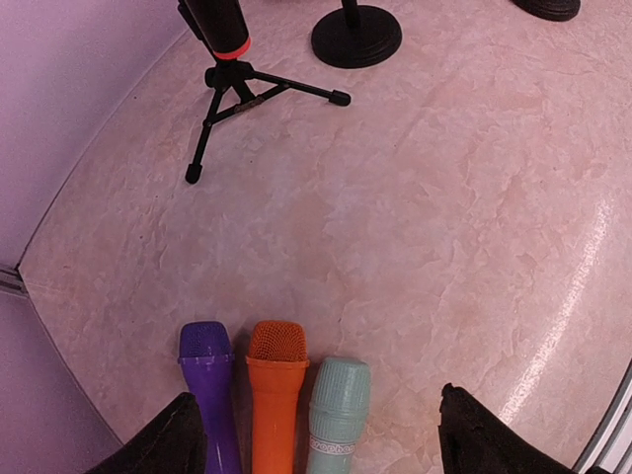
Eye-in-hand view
**Question:** If the image were mistakenly rotated 180 degrees, which side of centre would the purple microphone at (207, 385) land on, left or right?
**Answer:** right

**Question:** Panning which way, right or left, would bring the purple microphone at (207, 385) through the centre of the view before it exits?
**Answer:** left

